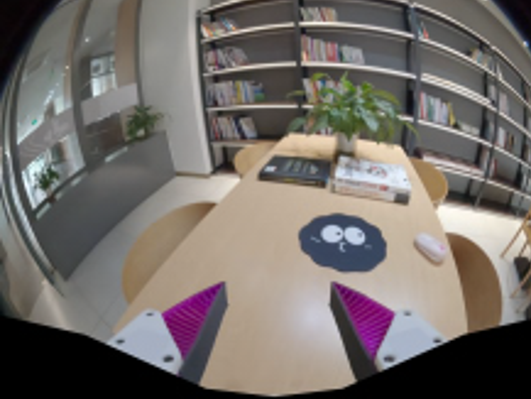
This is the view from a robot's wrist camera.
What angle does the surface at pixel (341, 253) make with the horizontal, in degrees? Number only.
1
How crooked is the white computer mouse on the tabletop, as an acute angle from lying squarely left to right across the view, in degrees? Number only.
62
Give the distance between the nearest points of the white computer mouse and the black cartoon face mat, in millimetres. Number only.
79
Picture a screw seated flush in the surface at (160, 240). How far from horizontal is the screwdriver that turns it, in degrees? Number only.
36
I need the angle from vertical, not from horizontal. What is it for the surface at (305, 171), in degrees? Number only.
89
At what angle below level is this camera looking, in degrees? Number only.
33
